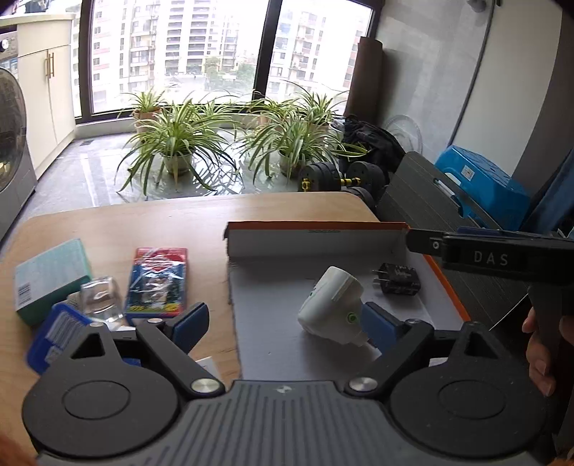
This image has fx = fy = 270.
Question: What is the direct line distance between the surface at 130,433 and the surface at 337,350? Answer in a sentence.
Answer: A string stretched from the surface at 130,433 to the surface at 337,350 would measure 8.5 inches.

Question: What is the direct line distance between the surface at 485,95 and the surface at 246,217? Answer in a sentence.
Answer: A string stretched from the surface at 485,95 to the surface at 246,217 would measure 45.8 inches.

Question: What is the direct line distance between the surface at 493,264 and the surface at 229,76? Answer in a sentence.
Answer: A string stretched from the surface at 493,264 to the surface at 229,76 would measure 69.9 inches.

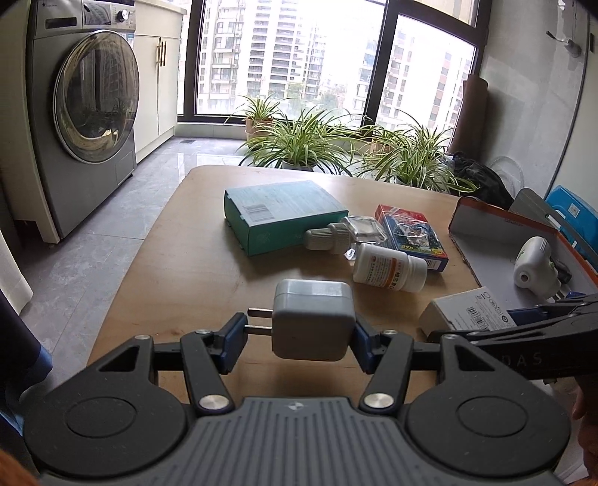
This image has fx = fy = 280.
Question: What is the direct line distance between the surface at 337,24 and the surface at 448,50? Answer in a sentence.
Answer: A string stretched from the surface at 337,24 to the surface at 448,50 would measure 30.4 inches.

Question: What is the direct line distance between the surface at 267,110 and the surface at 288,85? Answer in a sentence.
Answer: A string stretched from the surface at 267,110 to the surface at 288,85 would measure 12.5 inches.

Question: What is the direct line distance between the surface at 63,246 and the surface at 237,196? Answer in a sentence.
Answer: A string stretched from the surface at 63,246 to the surface at 237,196 would measure 33.6 inches.

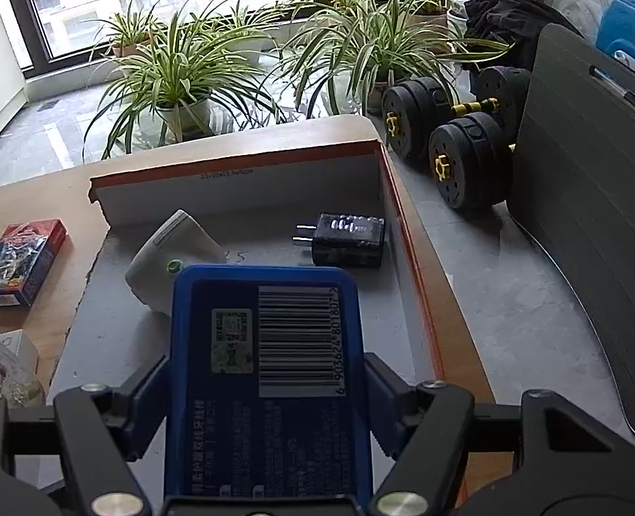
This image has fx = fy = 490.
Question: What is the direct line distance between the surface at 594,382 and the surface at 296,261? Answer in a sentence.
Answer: A string stretched from the surface at 594,382 to the surface at 296,261 would measure 21.9 inches.

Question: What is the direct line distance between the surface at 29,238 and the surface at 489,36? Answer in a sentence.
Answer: A string stretched from the surface at 29,238 to the surface at 489,36 would measure 46.9 inches.

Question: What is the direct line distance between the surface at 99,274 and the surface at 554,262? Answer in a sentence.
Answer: A string stretched from the surface at 99,274 to the surface at 554,262 would measure 28.2 inches.

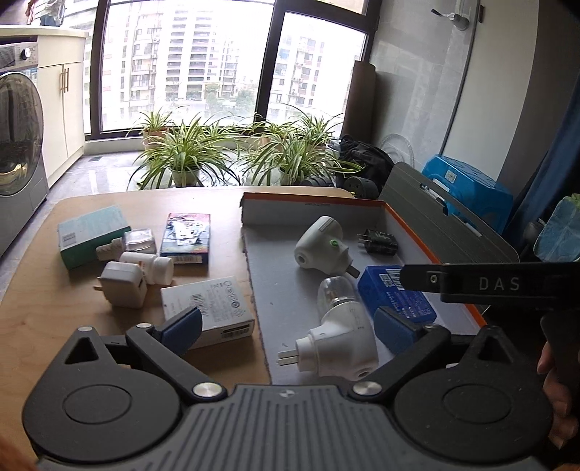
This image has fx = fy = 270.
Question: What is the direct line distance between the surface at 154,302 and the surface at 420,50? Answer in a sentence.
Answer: A string stretched from the surface at 154,302 to the surface at 420,50 would measure 68.8 inches.

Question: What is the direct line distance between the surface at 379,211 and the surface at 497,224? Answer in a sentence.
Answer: A string stretched from the surface at 379,211 to the surface at 497,224 would measure 26.9 inches.

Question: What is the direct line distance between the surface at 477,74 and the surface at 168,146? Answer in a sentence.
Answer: A string stretched from the surface at 477,74 to the surface at 168,146 would measure 58.6 inches.

